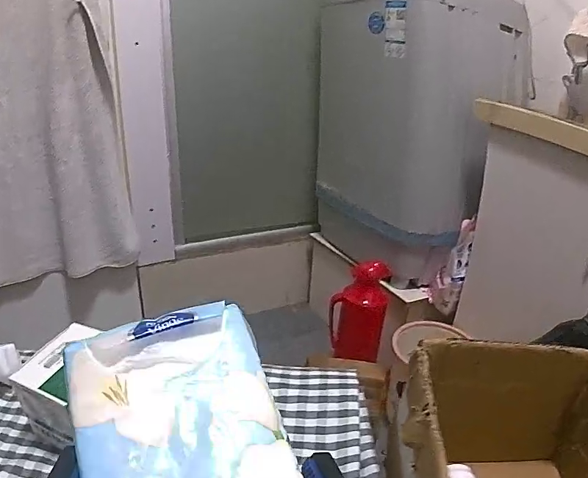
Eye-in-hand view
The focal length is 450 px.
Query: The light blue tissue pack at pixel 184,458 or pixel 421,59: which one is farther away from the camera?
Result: Pixel 421,59.
